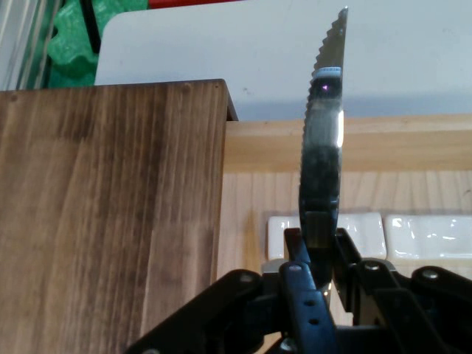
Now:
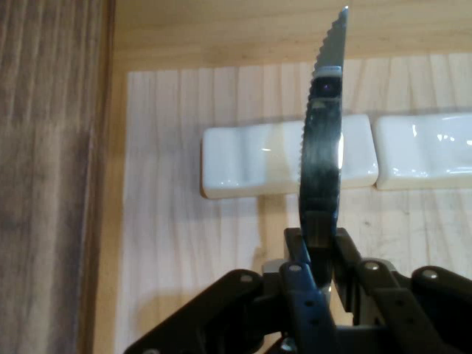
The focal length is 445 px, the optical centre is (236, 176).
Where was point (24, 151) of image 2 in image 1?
[177, 239]
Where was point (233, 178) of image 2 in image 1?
hidden
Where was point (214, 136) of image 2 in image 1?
[275, 221]
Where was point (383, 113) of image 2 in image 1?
[391, 211]
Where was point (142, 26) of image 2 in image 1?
[234, 154]
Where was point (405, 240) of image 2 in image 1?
hidden
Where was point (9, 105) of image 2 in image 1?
[169, 212]
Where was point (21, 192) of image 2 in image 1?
[176, 262]
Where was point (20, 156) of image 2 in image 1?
[175, 242]
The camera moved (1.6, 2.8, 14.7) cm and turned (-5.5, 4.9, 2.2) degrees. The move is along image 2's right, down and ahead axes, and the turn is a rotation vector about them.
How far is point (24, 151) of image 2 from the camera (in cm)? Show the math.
In image 1: (177, 239)
Lens distortion: small
Corrected for the turn = (177, 239) rotated by (5.5, -4.9, -2.2) degrees = (140, 199)
Shift in x = 140 − 24 = 116 px
Pixels from centre = 140 − 236 = -96 px
Depth = (focal length × move right − pixels from centre × move ahead) / shift = (445 × 1.6 − (-96) × 14.7) / 116 = (712 − (-1411.2)) / 116 = 2123.2 / 116 = 18.3 cm
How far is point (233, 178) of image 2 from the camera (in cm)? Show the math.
In image 1: hidden, so can't triangulate
Depth ≈ 26.9 cm
